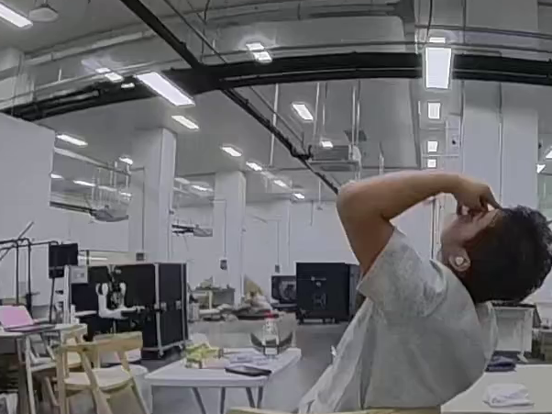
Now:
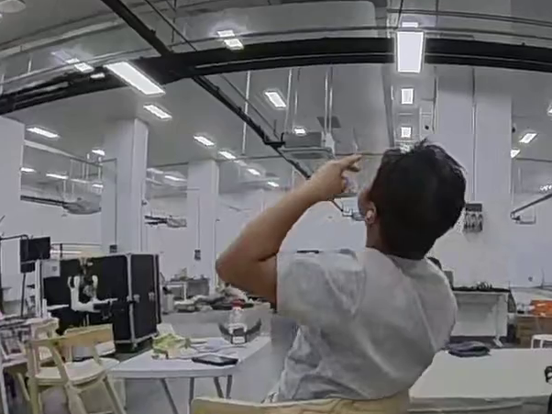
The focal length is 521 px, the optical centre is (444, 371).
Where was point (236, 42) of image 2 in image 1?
[264, 55]
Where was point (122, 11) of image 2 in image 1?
[153, 22]
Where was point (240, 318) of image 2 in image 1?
[272, 330]
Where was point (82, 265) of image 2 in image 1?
[110, 272]
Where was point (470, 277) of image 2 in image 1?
hidden
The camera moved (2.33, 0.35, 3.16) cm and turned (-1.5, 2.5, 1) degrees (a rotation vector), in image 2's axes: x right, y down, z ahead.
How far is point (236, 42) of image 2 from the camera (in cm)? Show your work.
Same point in image 1: (264, 55)
Lens distortion: too large to triangulate
Depth by eye ≈ 543.8 cm
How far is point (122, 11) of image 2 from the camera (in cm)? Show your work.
Same point in image 1: (153, 22)
Lens distortion: too large to triangulate
Depth by eye ≈ 359.0 cm
